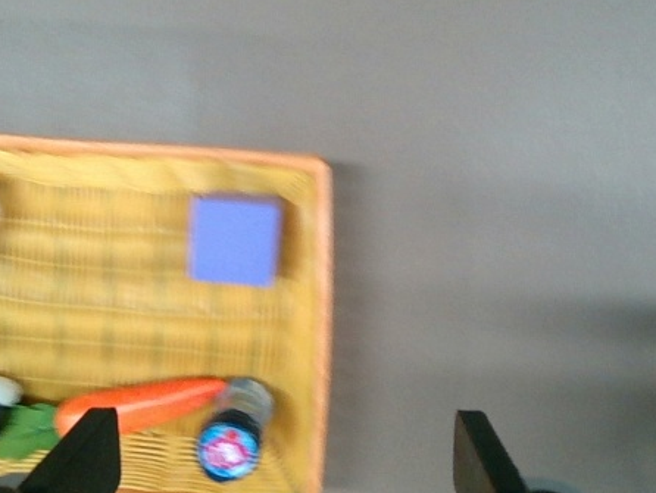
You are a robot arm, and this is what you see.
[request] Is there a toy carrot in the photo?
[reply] Yes, there is.
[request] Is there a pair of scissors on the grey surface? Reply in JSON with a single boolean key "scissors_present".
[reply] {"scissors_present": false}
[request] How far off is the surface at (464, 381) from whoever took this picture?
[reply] 19.7 inches from the camera.
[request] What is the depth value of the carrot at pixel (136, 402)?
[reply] The camera is 18.7 inches from the carrot at pixel (136, 402).
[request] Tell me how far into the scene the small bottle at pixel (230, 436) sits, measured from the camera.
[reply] Estimated at 16.3 inches.
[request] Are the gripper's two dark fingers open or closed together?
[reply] The gripper's fingers are open, with a wide gap between them.
